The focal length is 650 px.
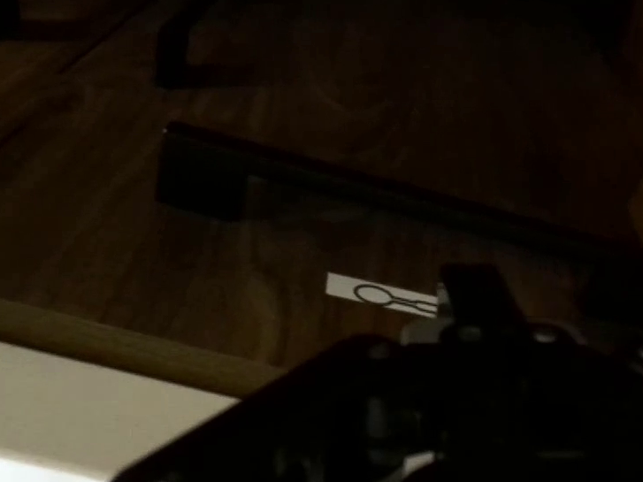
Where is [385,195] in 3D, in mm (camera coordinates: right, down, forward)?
(26, -18, 261)

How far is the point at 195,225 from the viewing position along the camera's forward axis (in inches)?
11.31

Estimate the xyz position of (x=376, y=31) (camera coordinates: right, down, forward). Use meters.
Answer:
(0.048, -0.181, 0.558)

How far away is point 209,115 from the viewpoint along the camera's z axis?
375 millimetres

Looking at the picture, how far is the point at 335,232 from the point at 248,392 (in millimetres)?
93

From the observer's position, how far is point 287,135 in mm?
376

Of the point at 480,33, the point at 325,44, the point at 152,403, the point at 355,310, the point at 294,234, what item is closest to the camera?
the point at 152,403

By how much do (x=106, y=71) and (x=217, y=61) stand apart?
2.99 inches

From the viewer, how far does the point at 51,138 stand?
32.4 cm

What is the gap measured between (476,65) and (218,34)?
21.7 centimetres

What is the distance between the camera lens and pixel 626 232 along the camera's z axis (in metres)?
0.36

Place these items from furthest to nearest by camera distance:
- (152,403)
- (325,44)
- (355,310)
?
(325,44) > (355,310) > (152,403)

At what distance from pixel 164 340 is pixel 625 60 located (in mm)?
666

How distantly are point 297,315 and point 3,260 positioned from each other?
0.11 metres

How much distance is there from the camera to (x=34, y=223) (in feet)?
0.89

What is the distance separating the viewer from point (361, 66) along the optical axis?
1.589 ft

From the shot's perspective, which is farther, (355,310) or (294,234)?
(294,234)

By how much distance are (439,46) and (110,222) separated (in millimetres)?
376

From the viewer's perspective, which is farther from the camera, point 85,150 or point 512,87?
point 512,87

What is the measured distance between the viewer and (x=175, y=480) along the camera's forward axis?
0.289ft

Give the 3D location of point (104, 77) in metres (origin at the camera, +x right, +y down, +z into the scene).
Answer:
(-0.127, -0.096, 0.387)

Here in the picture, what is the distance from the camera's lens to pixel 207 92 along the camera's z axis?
0.40m

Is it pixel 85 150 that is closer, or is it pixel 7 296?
pixel 7 296
